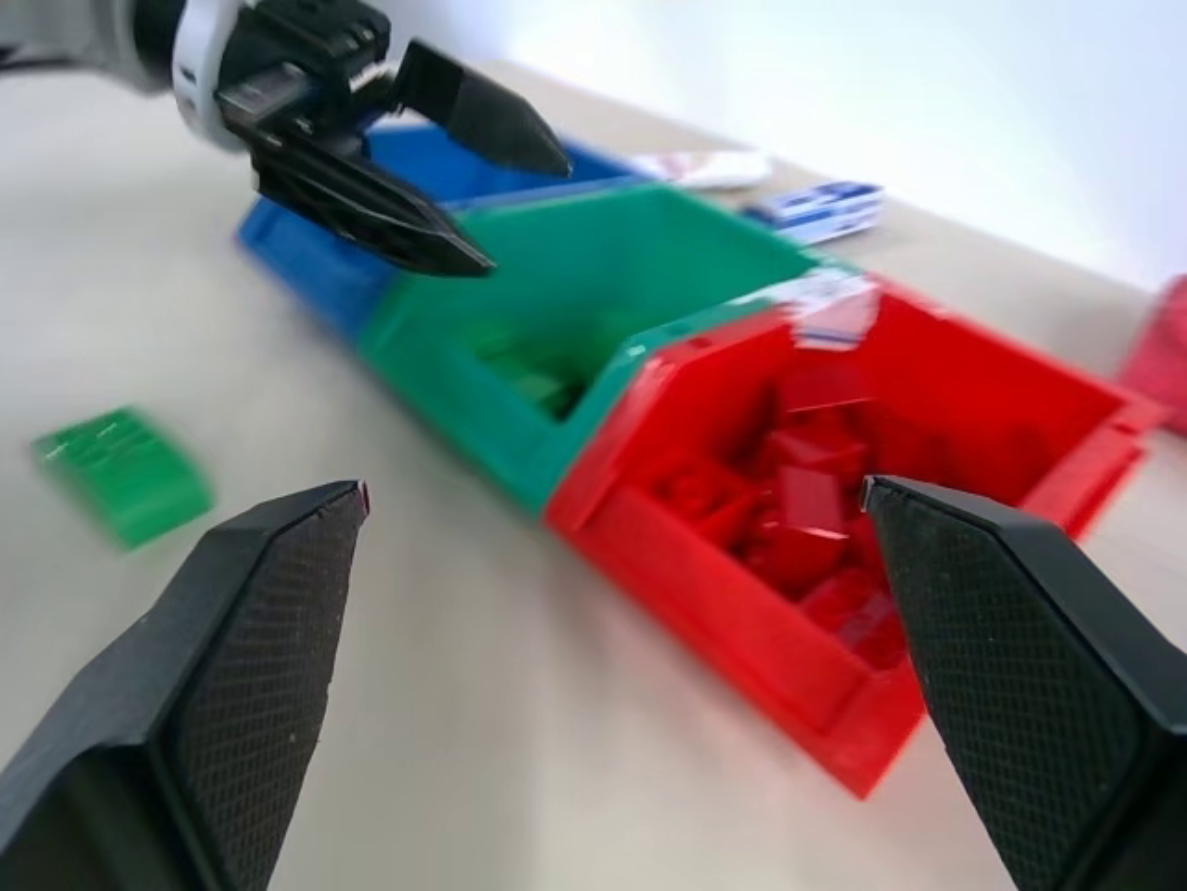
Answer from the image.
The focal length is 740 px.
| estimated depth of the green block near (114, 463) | 10 inches |
